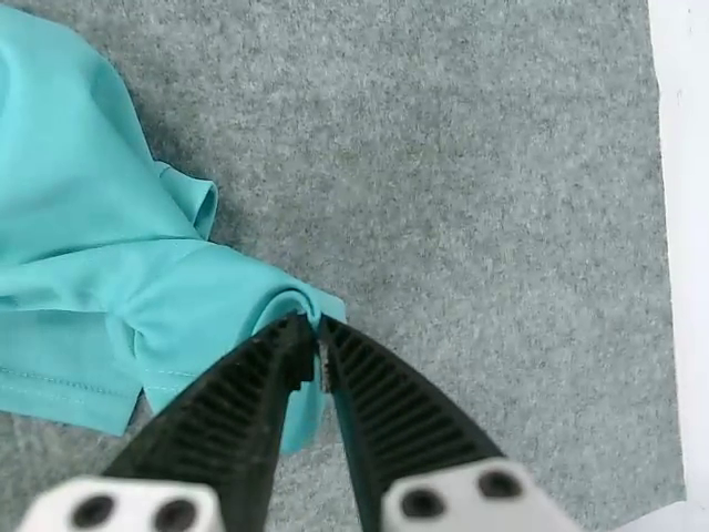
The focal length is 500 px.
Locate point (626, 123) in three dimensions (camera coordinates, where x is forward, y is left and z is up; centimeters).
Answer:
(33.9, -18.6, 9.1)

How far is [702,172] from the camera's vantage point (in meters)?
0.34

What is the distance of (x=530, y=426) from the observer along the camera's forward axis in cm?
31.9

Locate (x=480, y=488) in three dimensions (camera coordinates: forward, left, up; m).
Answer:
(0.077, -0.020, -0.035)

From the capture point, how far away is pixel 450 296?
11.54 inches

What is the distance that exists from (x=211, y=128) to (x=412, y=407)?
18.5 centimetres

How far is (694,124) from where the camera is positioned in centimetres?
34.0

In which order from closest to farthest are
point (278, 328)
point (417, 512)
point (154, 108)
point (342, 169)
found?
point (417, 512)
point (278, 328)
point (154, 108)
point (342, 169)

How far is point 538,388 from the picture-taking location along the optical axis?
0.32 meters

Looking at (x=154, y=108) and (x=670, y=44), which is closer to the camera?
(x=154, y=108)

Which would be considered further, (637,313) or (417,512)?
(637,313)

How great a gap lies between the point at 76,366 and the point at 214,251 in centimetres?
9.6

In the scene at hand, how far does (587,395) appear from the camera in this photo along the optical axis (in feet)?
1.10

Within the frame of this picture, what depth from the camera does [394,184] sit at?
277mm

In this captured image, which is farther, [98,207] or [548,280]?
[548,280]

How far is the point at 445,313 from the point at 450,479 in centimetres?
21.9

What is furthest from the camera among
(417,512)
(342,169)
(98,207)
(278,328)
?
(342,169)

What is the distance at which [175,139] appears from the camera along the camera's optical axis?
23.3 centimetres

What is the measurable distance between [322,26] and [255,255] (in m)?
0.12

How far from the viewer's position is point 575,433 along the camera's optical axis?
0.33 m

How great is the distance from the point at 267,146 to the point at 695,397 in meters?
0.35

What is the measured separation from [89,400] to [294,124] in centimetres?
15.9

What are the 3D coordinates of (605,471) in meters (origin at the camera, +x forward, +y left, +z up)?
(0.345, -0.175, -0.144)
